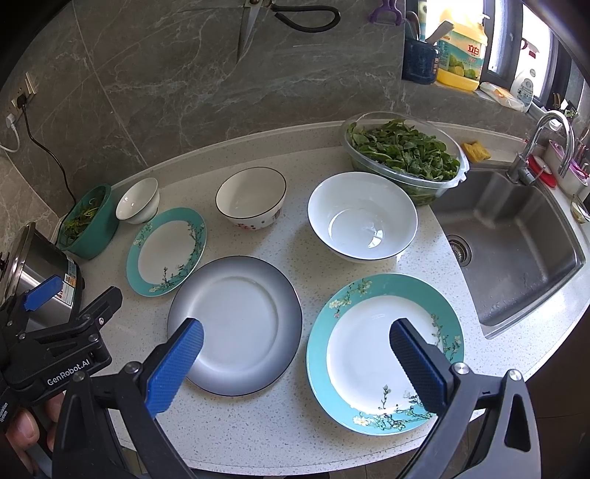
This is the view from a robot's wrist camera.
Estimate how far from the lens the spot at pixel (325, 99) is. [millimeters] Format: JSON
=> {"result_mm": 373}
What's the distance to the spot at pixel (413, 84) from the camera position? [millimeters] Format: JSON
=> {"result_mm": 332}
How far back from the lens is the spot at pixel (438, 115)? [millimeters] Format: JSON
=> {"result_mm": 389}
